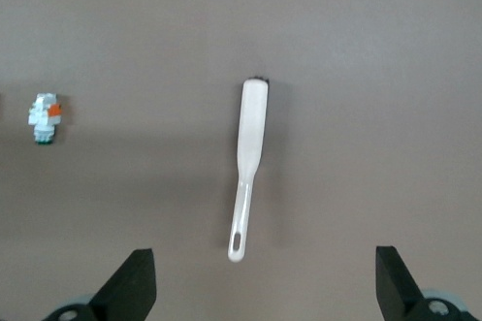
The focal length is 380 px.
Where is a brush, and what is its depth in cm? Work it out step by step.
Pixel: (249, 144)
Edges: (237, 262), (256, 79)
Apparent span = √((256 - 237)² + (262 - 79)²) = 184 px
Physical span ≈ 28.3 cm
Depth = focal length · physical span / apparent span = 380 · 28.3 / 184 = 58.4 cm
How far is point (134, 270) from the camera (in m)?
0.142
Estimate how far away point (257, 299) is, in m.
0.657
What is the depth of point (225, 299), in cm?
65.8
